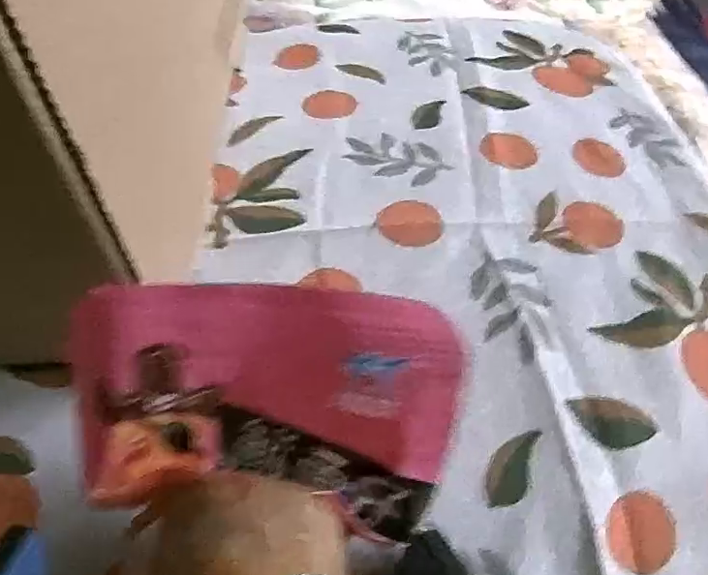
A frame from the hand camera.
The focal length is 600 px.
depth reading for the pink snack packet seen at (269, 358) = 9.9cm
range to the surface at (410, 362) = 9.8cm
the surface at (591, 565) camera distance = 11.6cm
